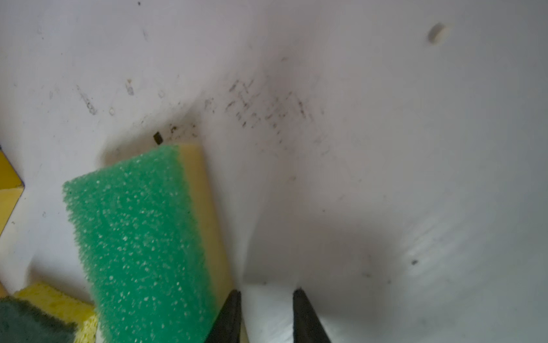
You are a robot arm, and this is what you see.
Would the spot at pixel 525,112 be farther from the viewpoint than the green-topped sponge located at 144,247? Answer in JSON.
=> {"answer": false}
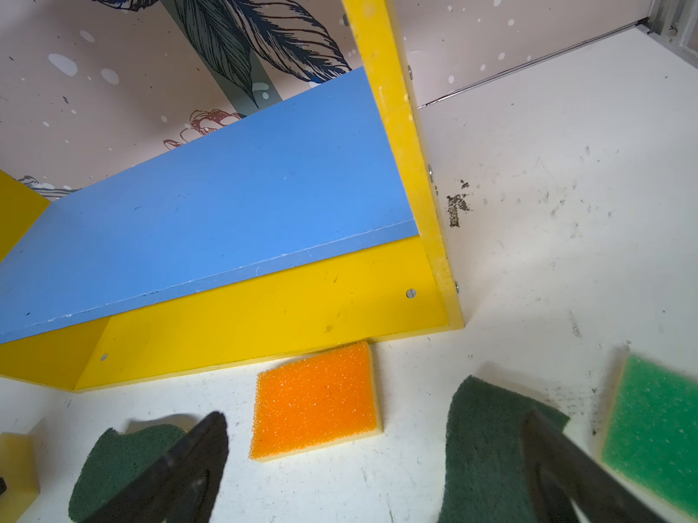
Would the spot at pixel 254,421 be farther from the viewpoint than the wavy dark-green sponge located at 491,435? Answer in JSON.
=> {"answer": true}
